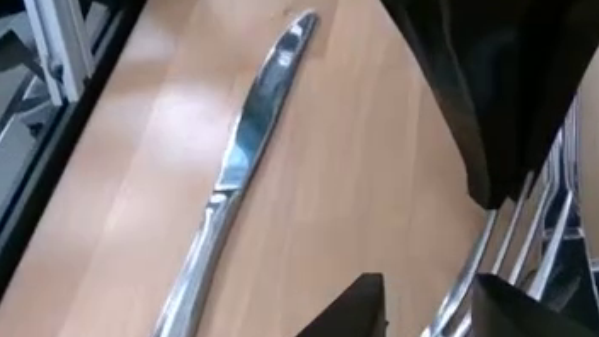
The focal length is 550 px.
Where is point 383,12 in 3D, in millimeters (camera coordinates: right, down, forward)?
(40, -72, 259)

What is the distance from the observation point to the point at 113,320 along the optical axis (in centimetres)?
22.2

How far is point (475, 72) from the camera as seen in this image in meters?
0.12

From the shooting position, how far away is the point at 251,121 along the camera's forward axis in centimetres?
25.2

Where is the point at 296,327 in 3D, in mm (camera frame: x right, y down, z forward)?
(-1, 53, 183)

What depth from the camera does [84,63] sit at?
0.34m

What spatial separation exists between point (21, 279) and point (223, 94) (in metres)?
0.12

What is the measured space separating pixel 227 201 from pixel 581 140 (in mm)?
136

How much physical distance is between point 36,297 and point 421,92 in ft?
0.61

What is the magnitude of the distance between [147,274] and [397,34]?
0.15 m

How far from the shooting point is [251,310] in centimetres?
19.6

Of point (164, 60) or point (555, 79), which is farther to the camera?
point (164, 60)

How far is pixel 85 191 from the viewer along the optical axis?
0.921ft

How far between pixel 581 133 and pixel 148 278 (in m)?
0.17

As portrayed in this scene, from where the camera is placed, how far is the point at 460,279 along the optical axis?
0.17 meters

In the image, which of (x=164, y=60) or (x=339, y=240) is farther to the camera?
(x=164, y=60)

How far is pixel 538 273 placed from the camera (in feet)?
0.50

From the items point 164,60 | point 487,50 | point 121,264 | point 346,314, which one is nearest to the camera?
point 346,314

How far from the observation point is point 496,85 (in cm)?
12.2

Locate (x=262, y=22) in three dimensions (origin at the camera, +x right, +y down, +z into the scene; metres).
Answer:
(-0.018, -0.075, 0.297)

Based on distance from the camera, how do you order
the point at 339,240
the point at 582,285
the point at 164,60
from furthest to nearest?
the point at 164,60, the point at 339,240, the point at 582,285

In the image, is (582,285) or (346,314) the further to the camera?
(582,285)

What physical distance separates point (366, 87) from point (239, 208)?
0.240 feet
